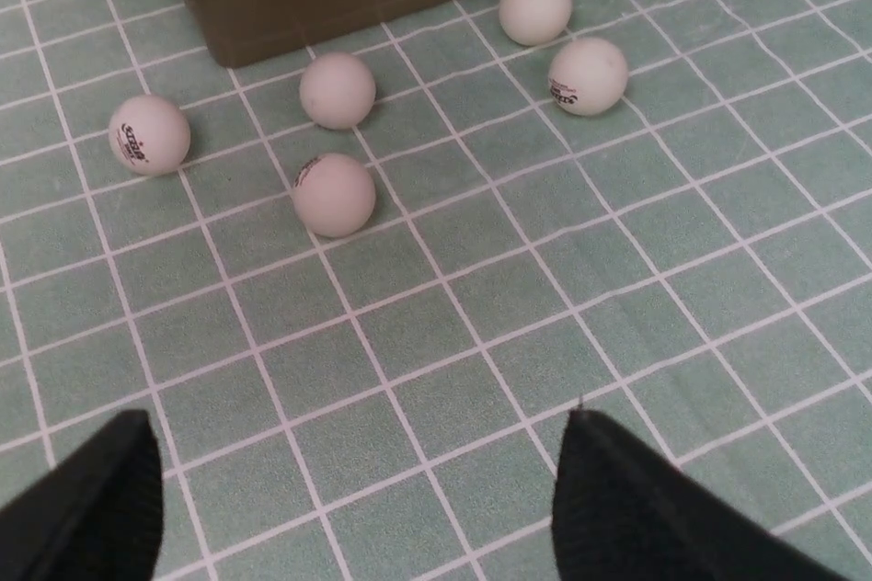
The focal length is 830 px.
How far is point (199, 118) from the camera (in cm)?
45.4
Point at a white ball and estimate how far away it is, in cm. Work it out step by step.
Position in the image: (338, 90)
Opposite edges: (310, 64), (364, 118)
Size in pixels = sqrt((364 - 310)^2 + (118 - 64)^2) = 76 px
Real size ≈ 3.9 cm
Depth = focal length * real size / size in pixels = 830 * 3.9 / 76 = 42.6 cm
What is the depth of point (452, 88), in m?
0.464
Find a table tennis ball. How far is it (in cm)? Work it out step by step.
Position in the image: (150, 127)
Opposite edges: (109, 135), (189, 135)
Size in pixels = 189 - 109 = 80 px
Real size ≈ 3.9 cm
Depth = focal length * real size / size in pixels = 830 * 3.9 / 80 = 40.5 cm
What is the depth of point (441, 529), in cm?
33.4
